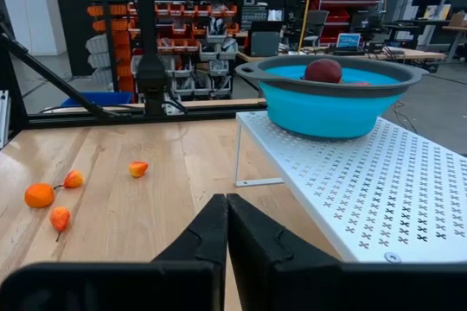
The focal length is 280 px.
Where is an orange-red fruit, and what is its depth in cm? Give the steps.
Position in the image: (60, 216)
Edge pixels: (60, 206), (60, 231)
Size in the image = 231 - 206 = 25 px
True size: about 3.7 cm
Depth = focal length * true size / size in the image = 280 * 3.7 / 25 = 41.4 cm
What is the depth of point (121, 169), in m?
0.570
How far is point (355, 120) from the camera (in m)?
0.326
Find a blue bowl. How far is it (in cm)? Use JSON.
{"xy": [330, 111], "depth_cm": 31.6}
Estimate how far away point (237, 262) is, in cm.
8.5
